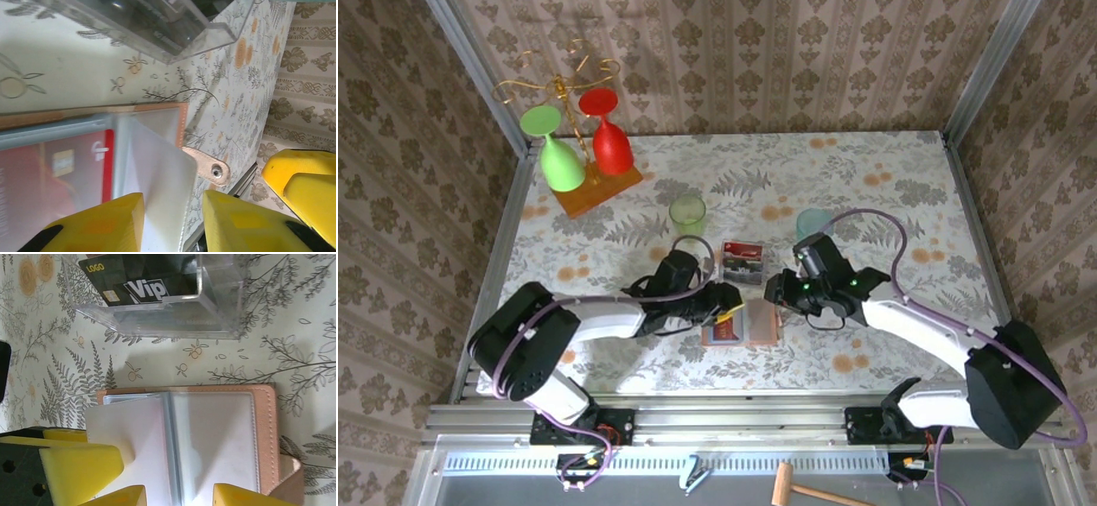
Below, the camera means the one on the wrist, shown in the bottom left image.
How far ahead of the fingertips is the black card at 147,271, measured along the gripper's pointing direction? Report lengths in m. 0.091m.
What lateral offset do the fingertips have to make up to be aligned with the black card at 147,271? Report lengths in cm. Left: 1.6cm.
